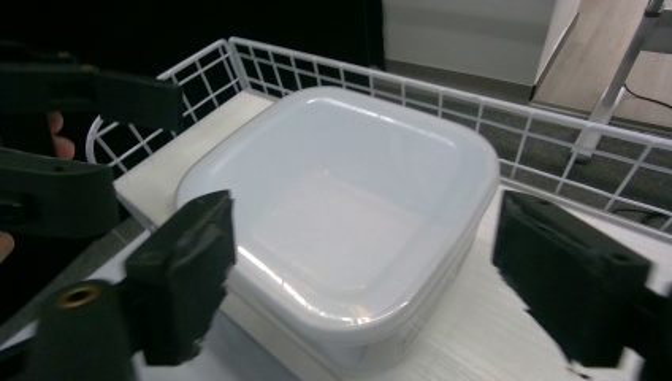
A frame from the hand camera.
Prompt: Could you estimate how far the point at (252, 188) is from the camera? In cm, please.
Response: Somewhere near 15.9 centimeters.

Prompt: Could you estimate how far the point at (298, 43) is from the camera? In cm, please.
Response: Somewhere near 139.6 centimeters.

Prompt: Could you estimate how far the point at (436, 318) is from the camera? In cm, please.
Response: Somewhere near 16.5 centimeters.

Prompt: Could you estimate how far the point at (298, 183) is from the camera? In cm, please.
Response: Somewhere near 15.7 centimeters.

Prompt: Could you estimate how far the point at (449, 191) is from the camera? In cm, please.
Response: Somewhere near 14.1 centimeters.

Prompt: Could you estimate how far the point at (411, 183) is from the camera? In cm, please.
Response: Somewhere near 14.7 centimeters.

